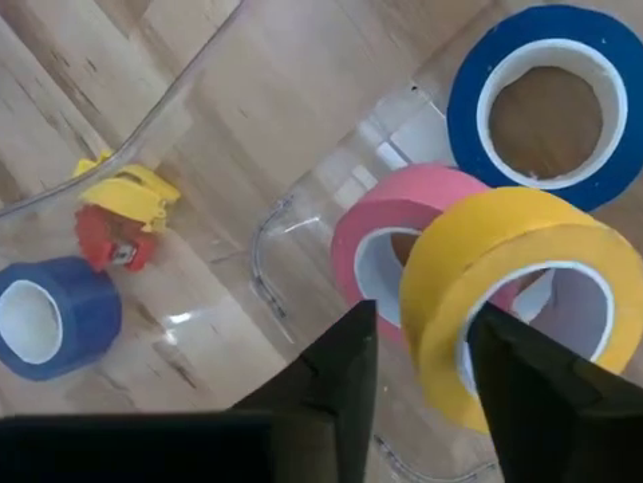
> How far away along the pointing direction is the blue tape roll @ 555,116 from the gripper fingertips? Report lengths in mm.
59 mm.
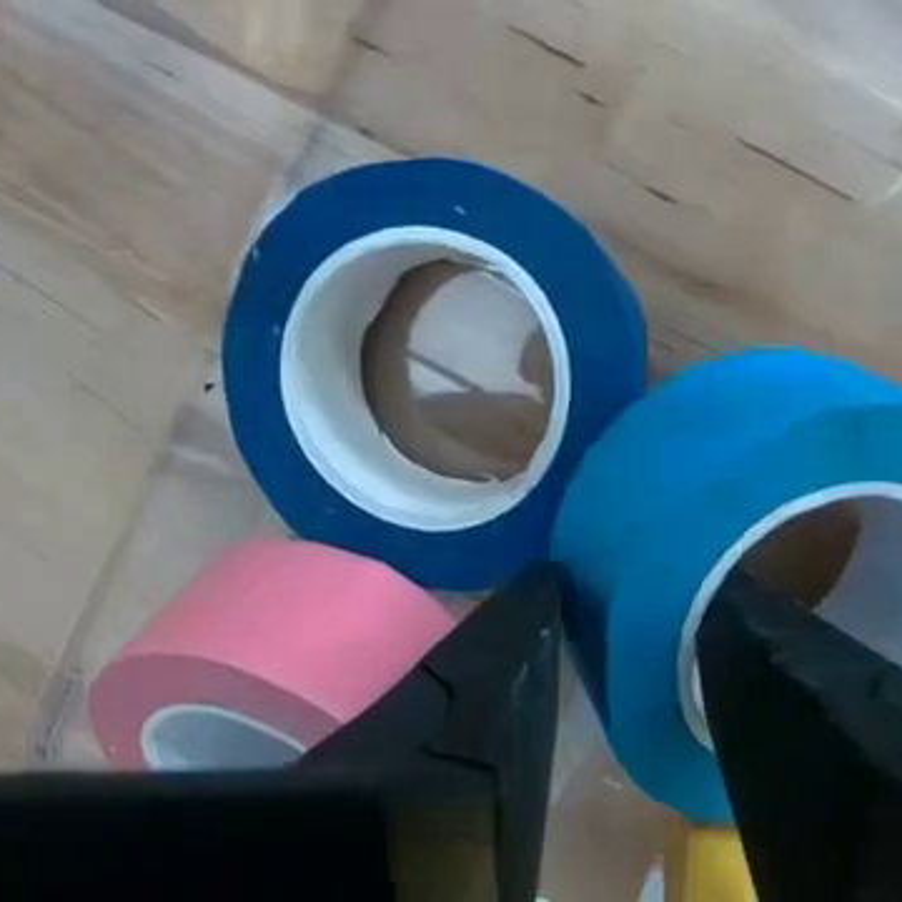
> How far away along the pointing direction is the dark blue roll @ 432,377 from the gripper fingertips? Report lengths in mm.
41 mm.
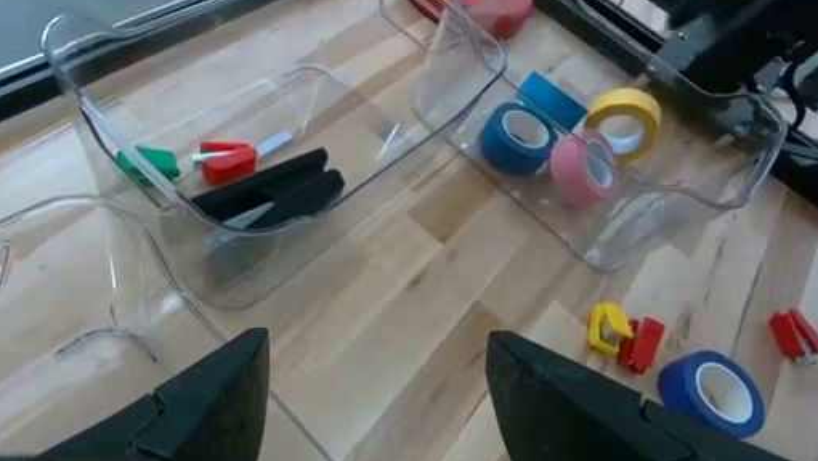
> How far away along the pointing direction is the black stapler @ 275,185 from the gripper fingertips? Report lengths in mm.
253 mm.
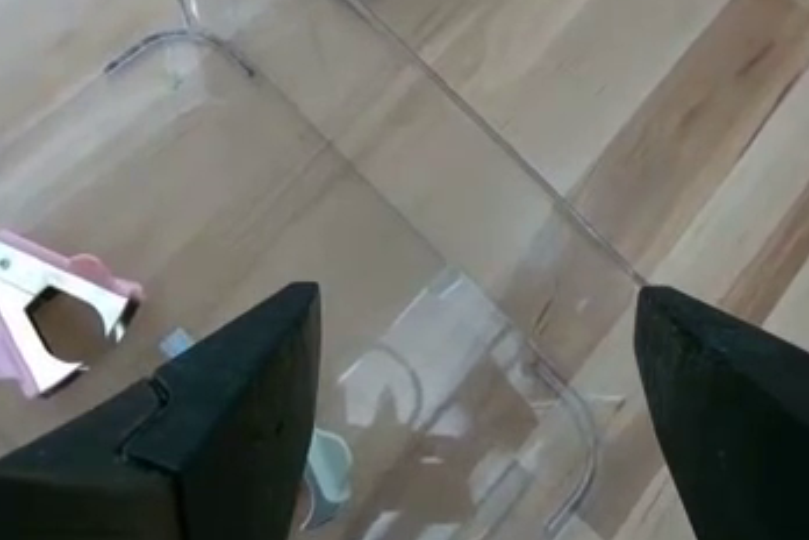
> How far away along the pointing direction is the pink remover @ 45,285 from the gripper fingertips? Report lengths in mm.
122 mm.
